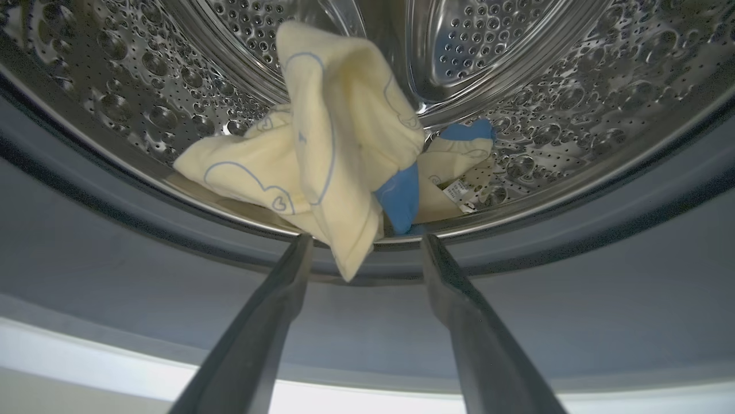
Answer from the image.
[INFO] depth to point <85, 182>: 5.2 in
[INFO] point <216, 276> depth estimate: 6.4 in
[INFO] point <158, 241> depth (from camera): 6.1 in
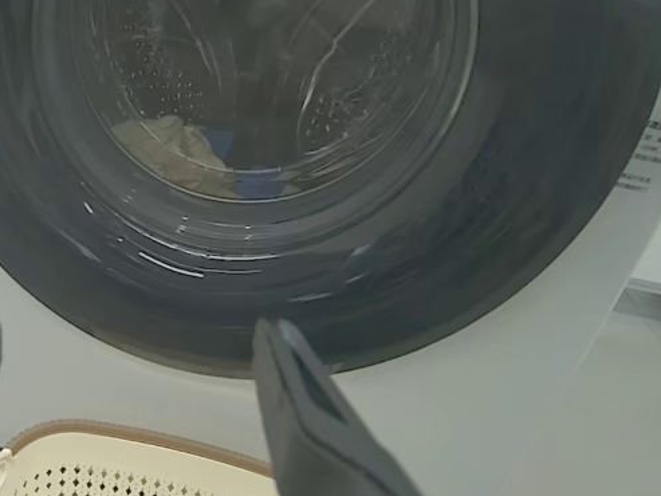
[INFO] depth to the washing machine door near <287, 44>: 19.4 in
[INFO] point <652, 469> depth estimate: 38.4 in
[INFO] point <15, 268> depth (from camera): 19.3 in
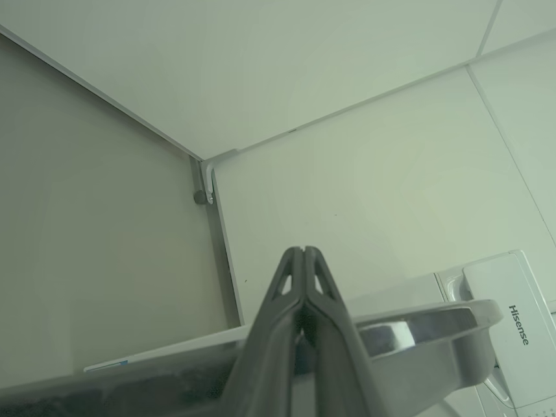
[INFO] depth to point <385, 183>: 37.4 in
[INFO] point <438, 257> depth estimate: 33.7 in
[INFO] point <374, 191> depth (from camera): 37.7 in
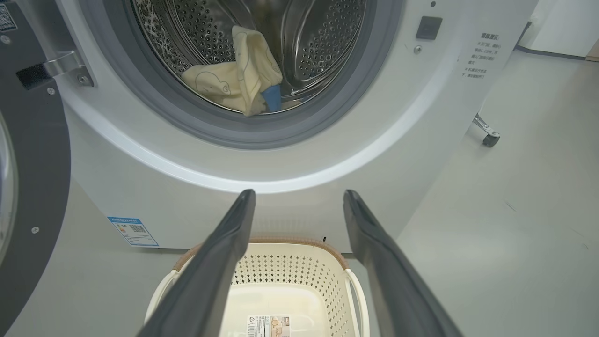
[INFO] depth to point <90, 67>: 10.2 in
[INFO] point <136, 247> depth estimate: 21.2 in
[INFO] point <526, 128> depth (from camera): 42.9 in
